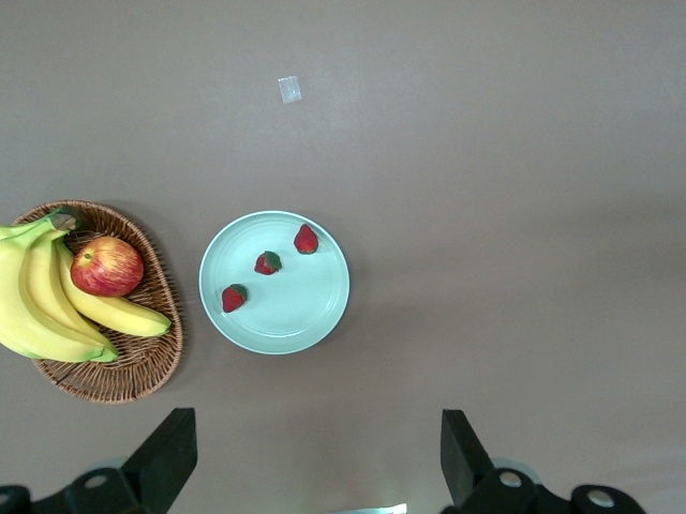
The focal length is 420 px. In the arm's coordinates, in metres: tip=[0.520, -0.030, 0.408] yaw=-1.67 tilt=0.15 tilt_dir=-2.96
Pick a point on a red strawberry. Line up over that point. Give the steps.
Red strawberry: at (306, 241)
Going straight down, the gripper lands at: (325, 239)
Offset right in the picture ≈ -0.025 m
Offset up in the picture ≈ 0.001 m
Picture right, in the arm's axes = (cos(yaw), sin(yaw)) = (cos(-1.67), sin(-1.67)) = (-0.099, -0.995)
Picture up, in the arm's axes = (-sin(yaw), cos(yaw)) = (0.995, -0.099)
Move = offset right * picture right + offset up * picture up = -0.025 * (-0.099, -0.995) + 0.001 * (0.995, -0.099) = (0.003, 0.025) m
Target = tip + move = (0.520, -0.030) + (0.003, 0.025) = (0.523, -0.005) m
Distance to move = sqrt(0.003^2 + 0.025^2) = 0.025 m
Lined up before moving (within 0.02 m)? 0.025 >= 0.02, so no
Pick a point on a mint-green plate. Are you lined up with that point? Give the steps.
Mint-green plate: at (294, 307)
Going straight down, the gripper lands at: (325, 239)
Offset right in the picture ≈ -0.047 m
Offset up in the picture ≈ -0.096 m
Picture right, in the arm's axes = (cos(yaw), sin(yaw)) = (cos(-1.67), sin(-1.67)) = (-0.099, -0.995)
Picture up, in the arm's axes = (-sin(yaw), cos(yaw)) = (0.995, -0.099)
Move = offset right * picture right + offset up * picture up = -0.047 * (-0.099, -0.995) + (-0.096) * (0.995, -0.099) = (-0.091, 0.056) m
Target = tip + move = (0.520, -0.030) + (-0.091, 0.056) = (0.429, 0.026) m
Distance to move = sqrt((-0.091)^2 + 0.056^2) = 0.107 m
Lined up (within 0.02 m)? 0.107 >= 0.02, so no
